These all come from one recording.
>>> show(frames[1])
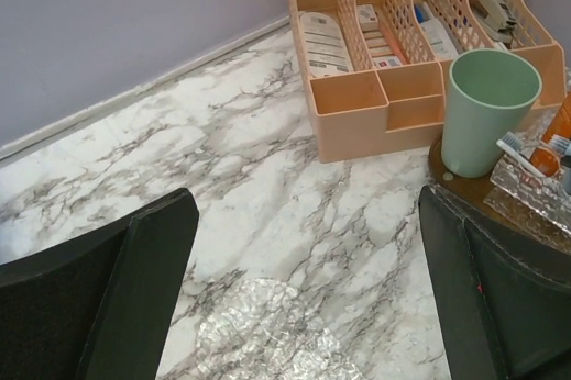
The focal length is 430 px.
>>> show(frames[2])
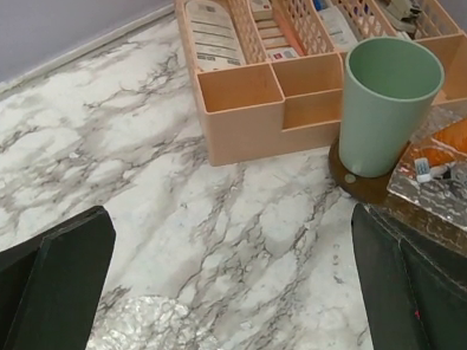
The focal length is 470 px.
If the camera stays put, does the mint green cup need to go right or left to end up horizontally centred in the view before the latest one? left
